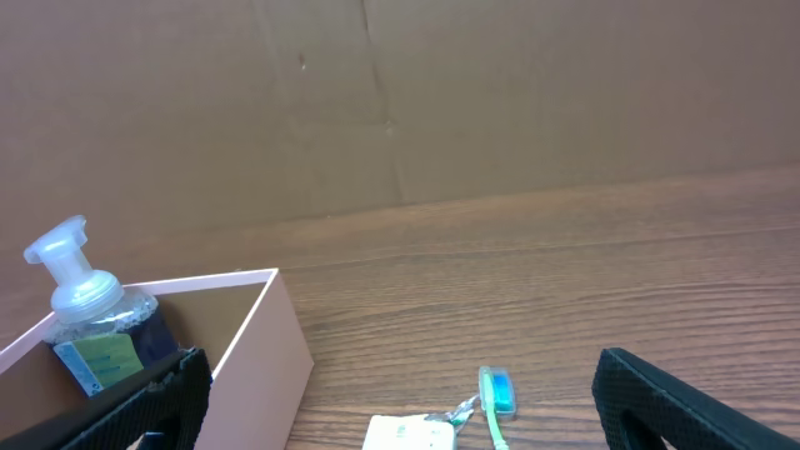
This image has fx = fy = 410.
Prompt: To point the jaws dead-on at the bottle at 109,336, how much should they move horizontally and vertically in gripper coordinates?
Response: It's 21.3 centimeters left and 12.8 centimeters down in the gripper's frame.

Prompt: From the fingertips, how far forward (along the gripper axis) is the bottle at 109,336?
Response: The bottle at 109,336 is 16.2 centimeters ahead.

